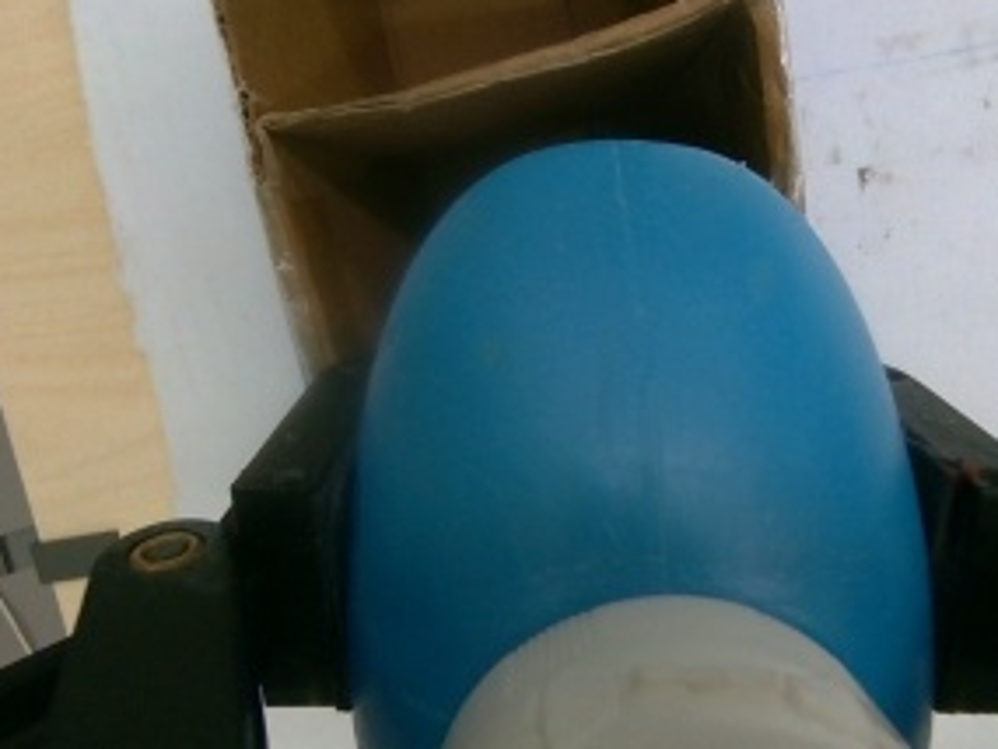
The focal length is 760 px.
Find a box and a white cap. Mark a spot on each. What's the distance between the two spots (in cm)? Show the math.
Box: at (435, 50), depth ~ 29.8 cm
White cap: at (670, 684), depth ~ 5.3 cm
Gap in the image plane ~ 15.0 cm
Depth gap = 29.8 - 5.3 = 24.5 cm
Total distance = sqrt(gap in the image plane**2 + depth gap**2) = sqrt(15.0**2 + 24.5**2) = 28.7 cm
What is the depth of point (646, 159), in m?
0.092
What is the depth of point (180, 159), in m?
0.323
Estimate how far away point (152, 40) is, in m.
0.316
